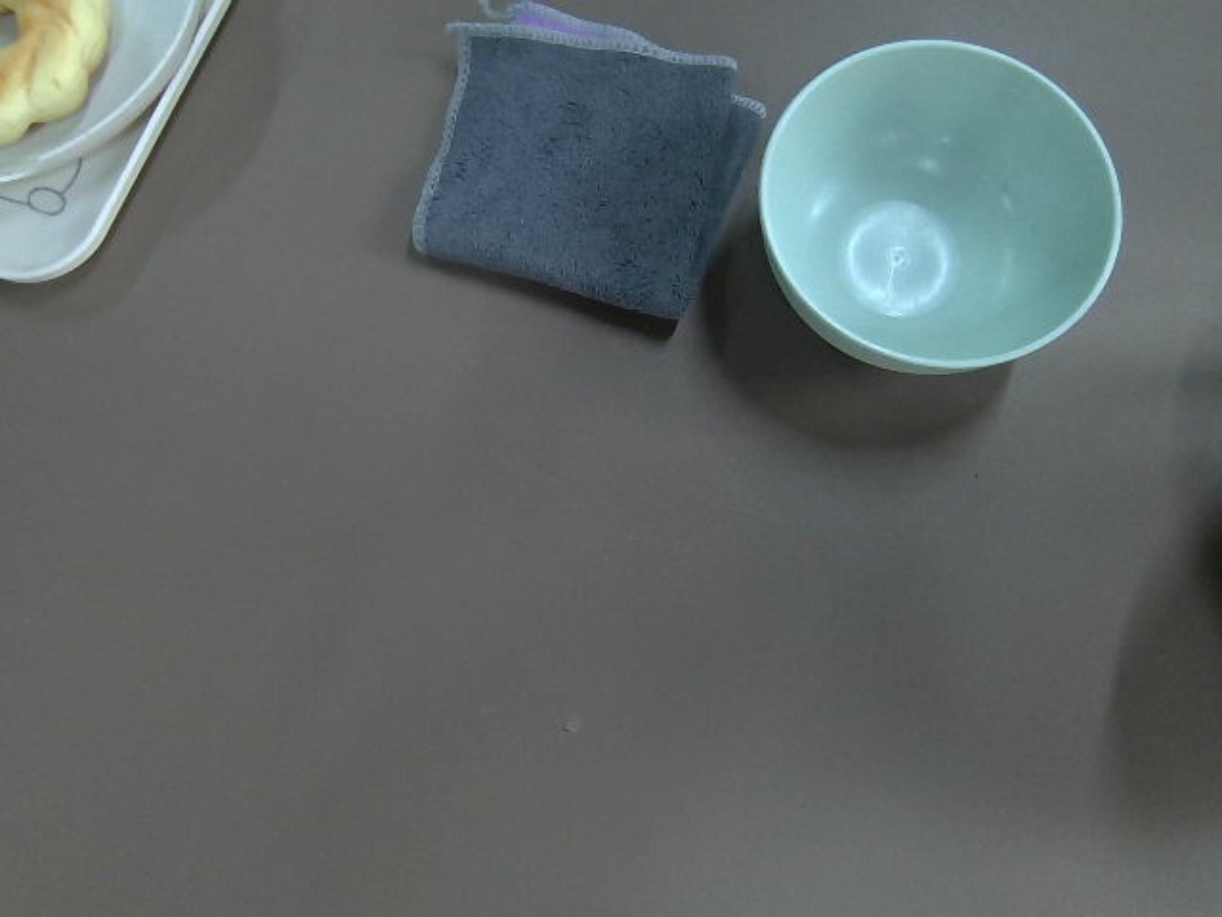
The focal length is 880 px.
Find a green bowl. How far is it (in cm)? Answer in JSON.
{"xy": [940, 190], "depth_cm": 37.1}
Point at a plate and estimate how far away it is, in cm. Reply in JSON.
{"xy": [149, 33], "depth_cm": 40.3}
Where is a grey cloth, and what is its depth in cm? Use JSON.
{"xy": [583, 176], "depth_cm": 38.4}
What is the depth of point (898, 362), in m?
0.32
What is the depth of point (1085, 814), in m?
0.33
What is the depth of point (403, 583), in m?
0.36
